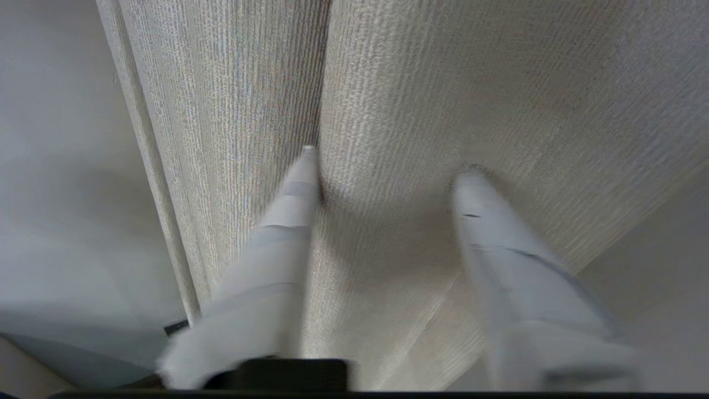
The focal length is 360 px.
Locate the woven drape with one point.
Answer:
[388,99]

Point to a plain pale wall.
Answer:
(55, 165)

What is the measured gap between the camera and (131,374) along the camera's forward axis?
101.5 centimetres

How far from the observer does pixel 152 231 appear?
0.631m
